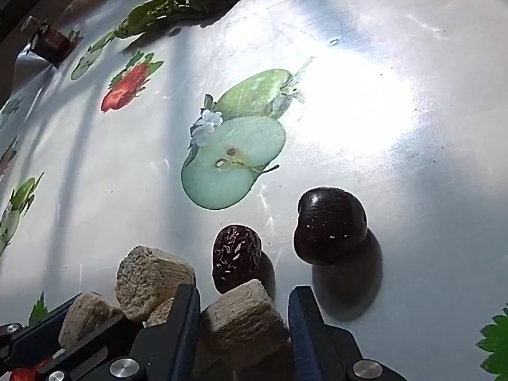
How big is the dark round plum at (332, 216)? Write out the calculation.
Actual size ≈ 2.5 cm
Edge pixels: (326, 264), (337, 188)
Size in pixels = sqrt((337 - 326)^2 + (264 - 188)^2) = 77 px
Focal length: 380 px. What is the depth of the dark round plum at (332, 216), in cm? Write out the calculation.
Depth = focal length * actual size / size in pixels = 380 * 2.5 / 77 = 12.3 cm
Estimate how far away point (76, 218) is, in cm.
24.6
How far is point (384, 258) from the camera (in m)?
0.121
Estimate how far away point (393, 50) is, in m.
0.168
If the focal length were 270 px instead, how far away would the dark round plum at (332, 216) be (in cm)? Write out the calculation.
Depth = focal length * actual size / size in pixels = 270 * 2.5 / 77 = 8.8 cm
